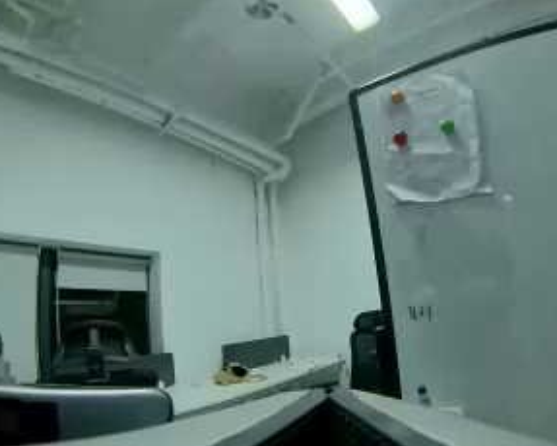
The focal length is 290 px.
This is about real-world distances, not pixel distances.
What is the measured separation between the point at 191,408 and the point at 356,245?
6.151 feet

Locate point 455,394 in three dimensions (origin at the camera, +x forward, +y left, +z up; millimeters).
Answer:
(413, -312, -310)

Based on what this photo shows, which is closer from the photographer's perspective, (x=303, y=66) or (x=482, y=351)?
(x=482, y=351)

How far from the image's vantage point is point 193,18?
2203mm

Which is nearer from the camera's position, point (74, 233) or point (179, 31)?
point (74, 233)

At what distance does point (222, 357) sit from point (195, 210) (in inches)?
52.11

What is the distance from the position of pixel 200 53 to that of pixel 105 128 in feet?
3.51

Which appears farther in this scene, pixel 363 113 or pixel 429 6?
pixel 429 6

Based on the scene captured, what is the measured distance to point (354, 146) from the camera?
283.8 centimetres

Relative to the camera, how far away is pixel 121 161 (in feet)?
7.55

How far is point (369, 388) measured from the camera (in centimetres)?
196.9

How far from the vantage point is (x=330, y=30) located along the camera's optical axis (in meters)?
2.40

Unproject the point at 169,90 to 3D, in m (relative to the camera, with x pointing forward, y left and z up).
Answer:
(2.781, 1.083, 1.303)

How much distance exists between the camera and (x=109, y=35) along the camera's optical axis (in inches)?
87.33

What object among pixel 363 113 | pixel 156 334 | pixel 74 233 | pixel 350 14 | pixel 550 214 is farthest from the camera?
pixel 156 334

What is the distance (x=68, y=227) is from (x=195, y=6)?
1905mm

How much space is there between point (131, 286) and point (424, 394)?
2315 millimetres

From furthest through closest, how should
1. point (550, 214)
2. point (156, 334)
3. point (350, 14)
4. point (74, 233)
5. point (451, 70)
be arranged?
point (156, 334) → point (74, 233) → point (350, 14) → point (451, 70) → point (550, 214)

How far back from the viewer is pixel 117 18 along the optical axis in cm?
208.6

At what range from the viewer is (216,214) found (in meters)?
2.83

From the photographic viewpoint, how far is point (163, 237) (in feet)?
7.89

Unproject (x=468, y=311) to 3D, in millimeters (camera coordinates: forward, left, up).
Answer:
(434, -334, -154)

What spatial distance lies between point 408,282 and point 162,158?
251.9 centimetres
